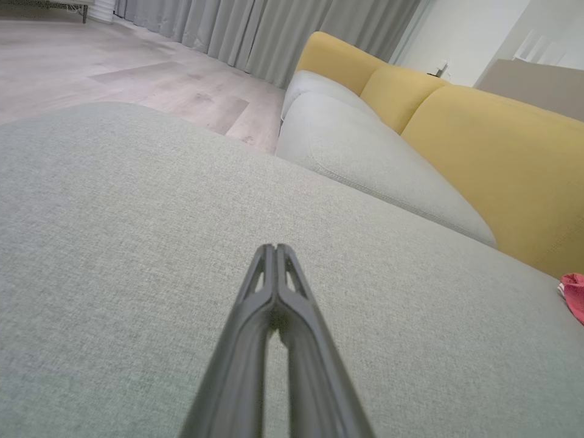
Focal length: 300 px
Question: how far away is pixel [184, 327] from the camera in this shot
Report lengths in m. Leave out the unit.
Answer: 0.17

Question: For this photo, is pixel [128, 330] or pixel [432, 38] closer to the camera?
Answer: pixel [128, 330]

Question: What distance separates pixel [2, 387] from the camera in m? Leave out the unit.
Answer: 0.11

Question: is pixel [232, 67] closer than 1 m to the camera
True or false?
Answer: False

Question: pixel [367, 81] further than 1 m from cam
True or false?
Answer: True

